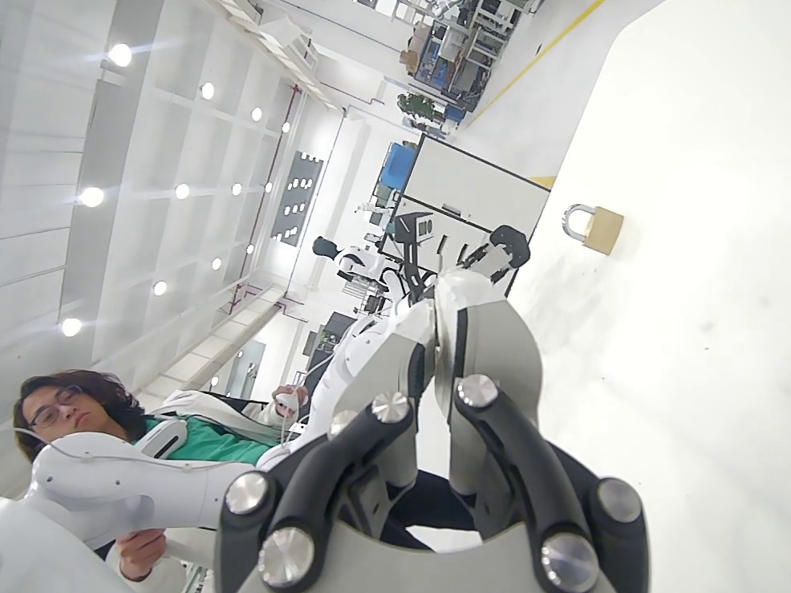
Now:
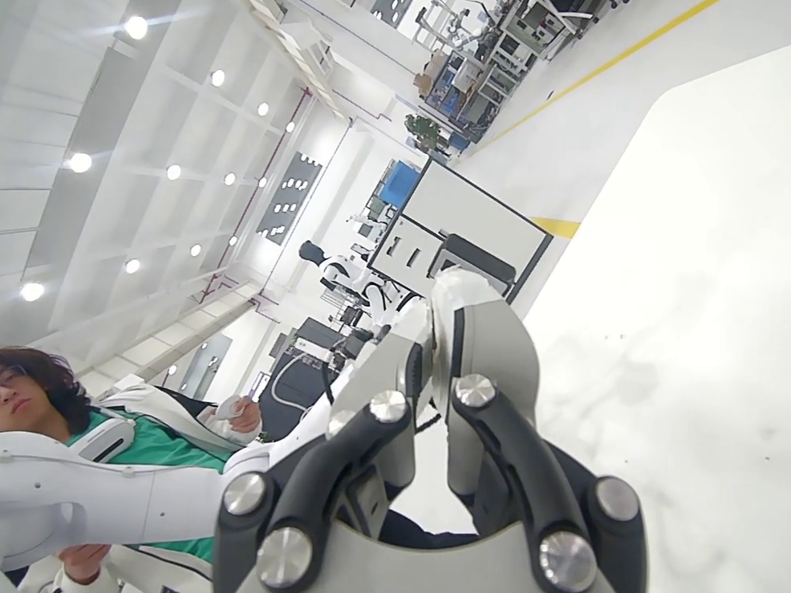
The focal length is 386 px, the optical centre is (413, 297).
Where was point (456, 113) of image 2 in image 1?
[448, 84]
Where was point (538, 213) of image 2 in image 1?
[540, 172]
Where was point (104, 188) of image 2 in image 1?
[120, 217]
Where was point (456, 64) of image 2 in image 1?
[439, 34]
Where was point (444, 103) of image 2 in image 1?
[434, 77]
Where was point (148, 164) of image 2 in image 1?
[157, 188]
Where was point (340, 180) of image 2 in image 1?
[343, 173]
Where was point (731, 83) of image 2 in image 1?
[680, 12]
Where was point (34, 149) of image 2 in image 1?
[48, 191]
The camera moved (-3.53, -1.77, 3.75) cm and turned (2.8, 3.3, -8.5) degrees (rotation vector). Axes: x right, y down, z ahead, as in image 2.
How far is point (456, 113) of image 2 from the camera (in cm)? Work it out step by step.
Match in image 1: (448, 84)
Lens distortion: small
Without the rotation = (448, 84) rotated by (-2.8, -3.3, 8.5) degrees = (454, 115)
Shift in x = 454 - 456 = -2 px, too small to triangulate
Estimated depth ≈ 539.0 cm
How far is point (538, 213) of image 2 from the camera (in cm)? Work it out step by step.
Match in image 1: (540, 172)
Lens distortion: small
Without the rotation = (540, 172) rotated by (-2.8, -3.3, 8.5) degrees = (529, 212)
Shift in x = 529 - 538 = -9 px, too small to triangulate
Estimated depth ≈ 266.0 cm
